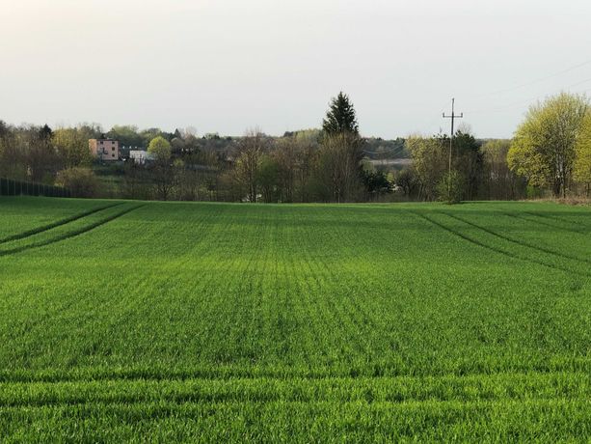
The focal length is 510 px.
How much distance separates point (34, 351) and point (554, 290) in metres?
13.7

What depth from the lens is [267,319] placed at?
11.3 metres

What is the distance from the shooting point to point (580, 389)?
21.4ft

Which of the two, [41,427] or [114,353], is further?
[114,353]

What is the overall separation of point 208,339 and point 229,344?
553mm

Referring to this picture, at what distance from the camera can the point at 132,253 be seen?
25266mm

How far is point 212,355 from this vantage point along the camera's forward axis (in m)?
8.47

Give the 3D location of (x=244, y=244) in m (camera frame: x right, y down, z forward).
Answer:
(-3.00, 1.33, 29.75)

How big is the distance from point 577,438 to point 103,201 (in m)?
55.3

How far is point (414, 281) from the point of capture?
1647 cm

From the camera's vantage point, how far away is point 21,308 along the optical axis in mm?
11836

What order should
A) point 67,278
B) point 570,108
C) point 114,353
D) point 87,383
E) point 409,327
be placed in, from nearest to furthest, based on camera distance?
point 87,383 < point 114,353 < point 409,327 < point 67,278 < point 570,108

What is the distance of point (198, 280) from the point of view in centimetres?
1653

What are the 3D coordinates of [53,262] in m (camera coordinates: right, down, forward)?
(-10.24, 1.69, 21.47)

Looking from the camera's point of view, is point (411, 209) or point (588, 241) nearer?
point (588, 241)

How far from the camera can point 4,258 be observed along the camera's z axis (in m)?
22.2

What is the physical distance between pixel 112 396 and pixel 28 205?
45802 millimetres

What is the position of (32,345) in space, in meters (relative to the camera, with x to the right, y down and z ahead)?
(-4.60, 2.15, 8.86)

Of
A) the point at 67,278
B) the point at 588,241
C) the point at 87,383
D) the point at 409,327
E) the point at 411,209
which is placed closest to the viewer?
the point at 87,383

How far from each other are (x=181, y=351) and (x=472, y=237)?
28114 mm

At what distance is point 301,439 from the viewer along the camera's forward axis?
5020mm

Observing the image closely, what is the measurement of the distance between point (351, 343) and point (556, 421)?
4.17 metres

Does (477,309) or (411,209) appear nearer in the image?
(477,309)
